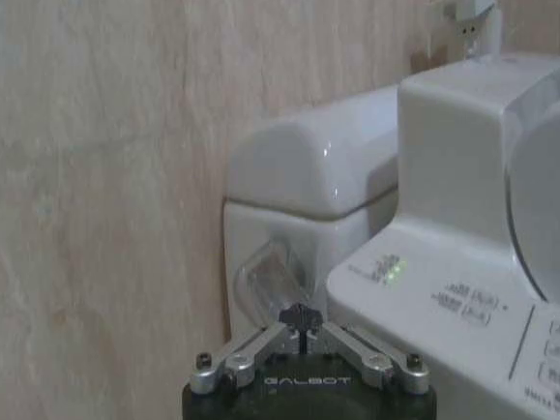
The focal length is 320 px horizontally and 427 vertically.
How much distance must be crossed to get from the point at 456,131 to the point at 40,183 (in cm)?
33.8

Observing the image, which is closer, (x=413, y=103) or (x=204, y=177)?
(x=413, y=103)

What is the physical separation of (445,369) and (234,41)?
37.7 centimetres

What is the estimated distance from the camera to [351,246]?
11.00 inches

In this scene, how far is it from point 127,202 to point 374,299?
262 millimetres

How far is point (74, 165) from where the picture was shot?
11.77 inches

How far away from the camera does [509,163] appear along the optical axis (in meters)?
0.20

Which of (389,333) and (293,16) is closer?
(389,333)

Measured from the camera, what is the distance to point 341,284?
7.65 inches

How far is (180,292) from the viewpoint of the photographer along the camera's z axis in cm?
36.3

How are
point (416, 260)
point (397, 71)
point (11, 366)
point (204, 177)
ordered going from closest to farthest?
point (416, 260) < point (11, 366) < point (204, 177) < point (397, 71)

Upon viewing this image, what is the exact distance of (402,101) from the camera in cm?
23.3

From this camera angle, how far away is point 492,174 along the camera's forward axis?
0.655 feet

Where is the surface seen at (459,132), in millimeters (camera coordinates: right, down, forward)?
(120, -39, 208)

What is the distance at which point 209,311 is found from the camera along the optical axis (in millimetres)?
386

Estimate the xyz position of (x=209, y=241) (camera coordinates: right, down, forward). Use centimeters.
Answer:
(-8.7, 2.9, 39.0)

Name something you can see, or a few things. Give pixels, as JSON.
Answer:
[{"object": "clear flush lever", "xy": [266, 273]}]

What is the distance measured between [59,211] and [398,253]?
0.29 m
